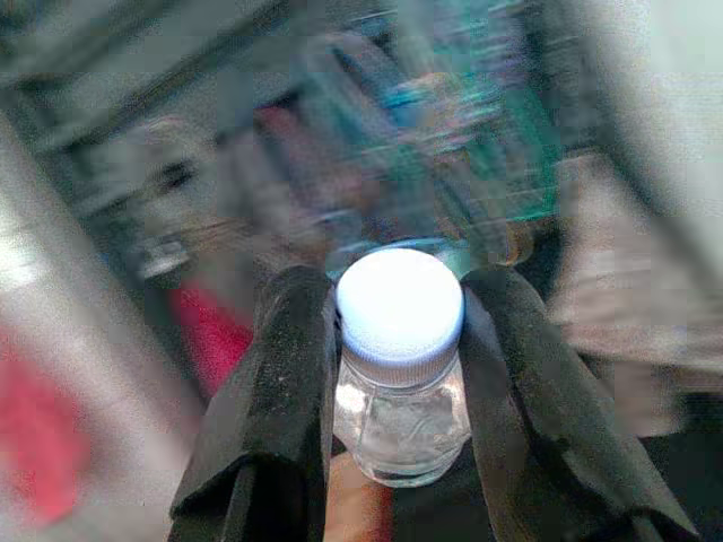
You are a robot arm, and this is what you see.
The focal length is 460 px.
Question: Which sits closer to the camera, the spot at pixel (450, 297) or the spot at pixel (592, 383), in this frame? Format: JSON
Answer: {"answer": "spot at pixel (592, 383)"}

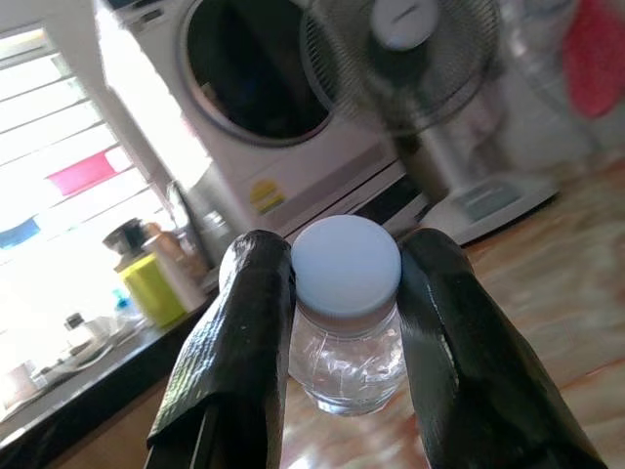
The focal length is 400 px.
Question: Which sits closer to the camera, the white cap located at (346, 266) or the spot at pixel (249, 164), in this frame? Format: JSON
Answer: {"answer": "white cap located at (346, 266)"}

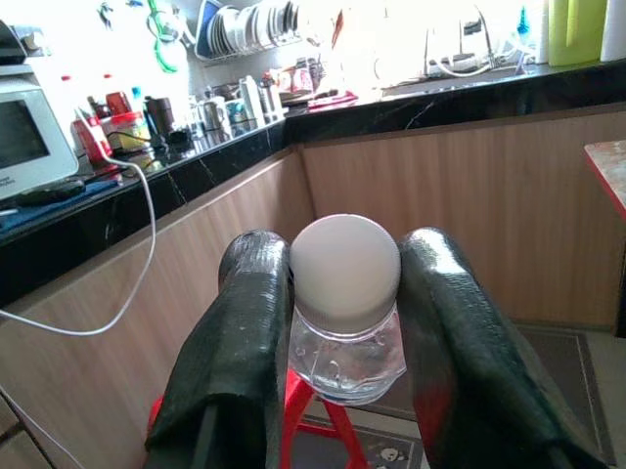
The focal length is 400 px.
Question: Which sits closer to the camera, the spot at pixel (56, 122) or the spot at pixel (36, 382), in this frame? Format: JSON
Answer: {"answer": "spot at pixel (36, 382)"}

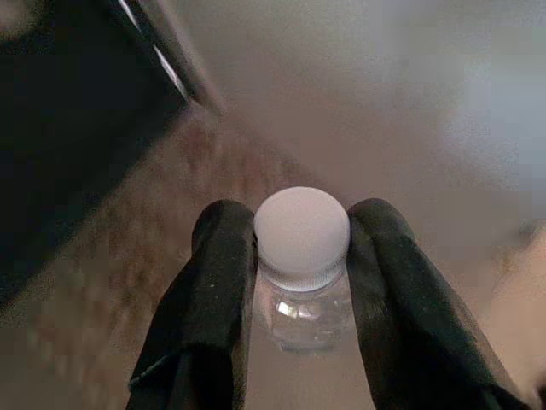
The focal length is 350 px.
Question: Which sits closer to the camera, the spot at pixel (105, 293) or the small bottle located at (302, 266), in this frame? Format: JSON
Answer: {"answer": "small bottle located at (302, 266)"}

